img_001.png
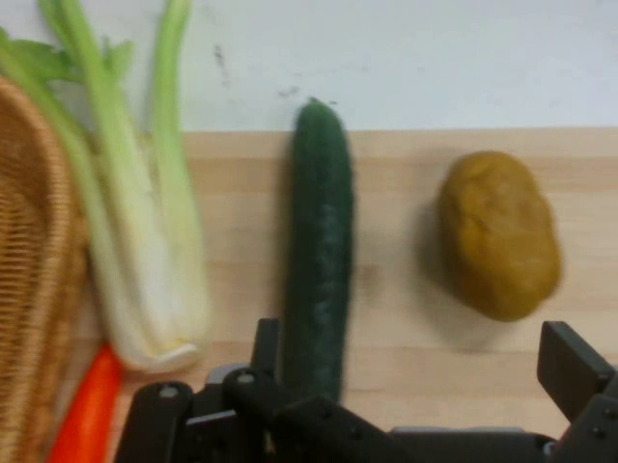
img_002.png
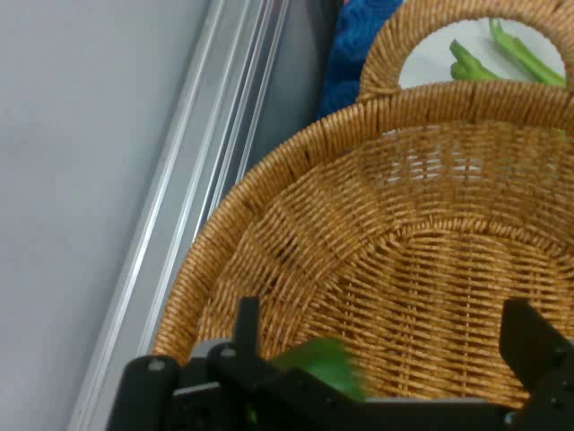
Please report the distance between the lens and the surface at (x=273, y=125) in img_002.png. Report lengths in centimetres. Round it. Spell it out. Sixty-six centimetres
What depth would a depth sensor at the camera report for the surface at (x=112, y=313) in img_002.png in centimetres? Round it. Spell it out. Forty-five centimetres
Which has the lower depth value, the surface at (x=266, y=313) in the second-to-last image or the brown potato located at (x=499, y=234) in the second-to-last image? The brown potato located at (x=499, y=234) in the second-to-last image
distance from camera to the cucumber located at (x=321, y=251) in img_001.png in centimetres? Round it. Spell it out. Thirty-one centimetres
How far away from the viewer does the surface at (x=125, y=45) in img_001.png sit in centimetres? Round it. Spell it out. Forty centimetres
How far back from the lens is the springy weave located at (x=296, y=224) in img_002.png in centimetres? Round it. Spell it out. Thirty-one centimetres
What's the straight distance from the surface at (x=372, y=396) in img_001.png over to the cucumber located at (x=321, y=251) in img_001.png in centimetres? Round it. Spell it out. Nine centimetres
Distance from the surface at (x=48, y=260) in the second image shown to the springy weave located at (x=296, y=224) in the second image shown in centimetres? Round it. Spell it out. Twenty-one centimetres
